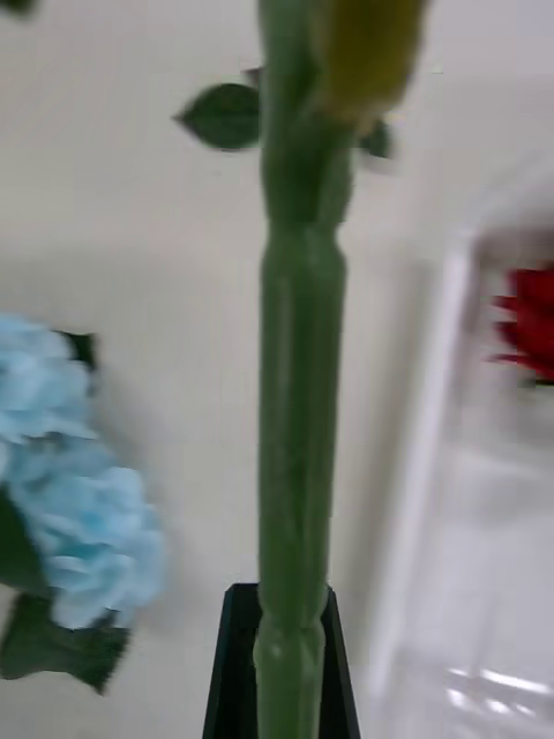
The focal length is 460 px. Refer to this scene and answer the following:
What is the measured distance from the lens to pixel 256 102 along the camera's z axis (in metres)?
0.324

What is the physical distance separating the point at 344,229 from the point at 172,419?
0.186m

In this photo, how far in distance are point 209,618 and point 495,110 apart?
40.9 centimetres

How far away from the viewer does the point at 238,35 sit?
33.5 cm

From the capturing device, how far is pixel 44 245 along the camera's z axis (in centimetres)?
35.9

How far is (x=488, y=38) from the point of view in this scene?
0.304 metres

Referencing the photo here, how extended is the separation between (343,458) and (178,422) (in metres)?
0.123

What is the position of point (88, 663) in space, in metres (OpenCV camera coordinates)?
(-0.140, 0.224, 0.344)

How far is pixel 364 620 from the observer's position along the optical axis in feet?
1.020

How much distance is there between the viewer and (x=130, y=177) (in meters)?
0.348

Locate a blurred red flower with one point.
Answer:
[533, 323]

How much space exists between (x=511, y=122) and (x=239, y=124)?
187mm

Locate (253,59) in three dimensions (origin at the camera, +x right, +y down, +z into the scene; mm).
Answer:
(-13, -231, 333)

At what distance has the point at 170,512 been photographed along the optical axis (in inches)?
13.27

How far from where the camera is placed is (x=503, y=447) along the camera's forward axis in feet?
0.961
